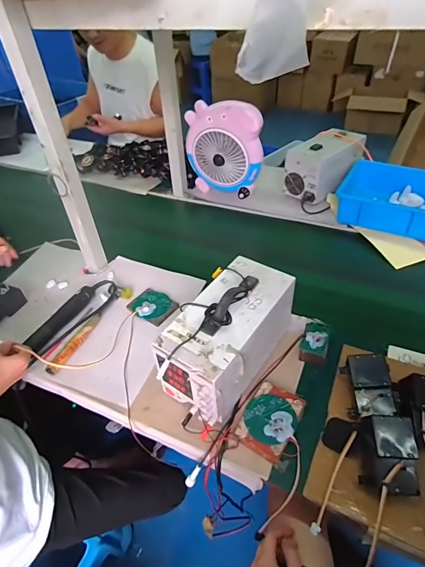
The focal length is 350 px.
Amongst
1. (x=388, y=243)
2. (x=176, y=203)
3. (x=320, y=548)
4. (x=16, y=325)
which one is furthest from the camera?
(x=176, y=203)

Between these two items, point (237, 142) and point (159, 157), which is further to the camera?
point (159, 157)

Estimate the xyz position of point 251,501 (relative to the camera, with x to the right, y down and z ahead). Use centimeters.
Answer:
(10.3, 57.3, 91.6)

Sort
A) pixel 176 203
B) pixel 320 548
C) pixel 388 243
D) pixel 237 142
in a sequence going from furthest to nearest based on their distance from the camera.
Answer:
pixel 176 203 → pixel 237 142 → pixel 388 243 → pixel 320 548

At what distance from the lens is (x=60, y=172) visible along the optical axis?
0.710 m

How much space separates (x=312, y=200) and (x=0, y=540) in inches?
42.15

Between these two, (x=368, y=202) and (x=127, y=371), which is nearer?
(x=127, y=371)

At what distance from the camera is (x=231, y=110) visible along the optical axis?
96.3 centimetres

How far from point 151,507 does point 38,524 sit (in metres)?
0.247

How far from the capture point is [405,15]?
39.4 cm

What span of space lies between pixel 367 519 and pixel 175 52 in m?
1.074

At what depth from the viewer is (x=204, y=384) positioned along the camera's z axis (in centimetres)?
51.2

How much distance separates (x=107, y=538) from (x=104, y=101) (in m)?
1.661

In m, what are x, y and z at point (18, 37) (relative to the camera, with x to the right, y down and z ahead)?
(-0.318, -0.403, 0.569)

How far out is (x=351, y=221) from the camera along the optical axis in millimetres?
993

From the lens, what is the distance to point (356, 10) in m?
0.411

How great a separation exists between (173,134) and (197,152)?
8.7 centimetres

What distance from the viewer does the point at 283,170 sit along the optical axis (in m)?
1.060

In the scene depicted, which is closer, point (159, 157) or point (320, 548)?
point (320, 548)

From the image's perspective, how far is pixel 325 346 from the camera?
2.154ft

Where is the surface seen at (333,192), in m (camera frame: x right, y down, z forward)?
(0.363, -0.273, 1.042)

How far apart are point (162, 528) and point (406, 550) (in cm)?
85.3

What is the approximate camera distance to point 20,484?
66.7 centimetres
